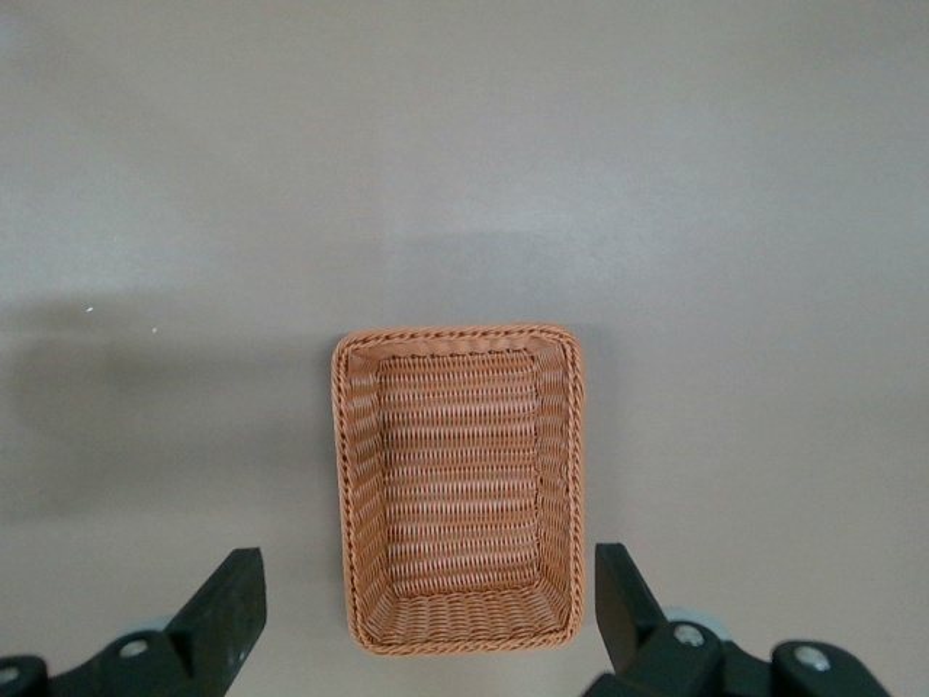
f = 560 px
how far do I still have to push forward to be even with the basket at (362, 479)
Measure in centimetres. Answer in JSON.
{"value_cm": 40.5}

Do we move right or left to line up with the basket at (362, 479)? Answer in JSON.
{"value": "left"}

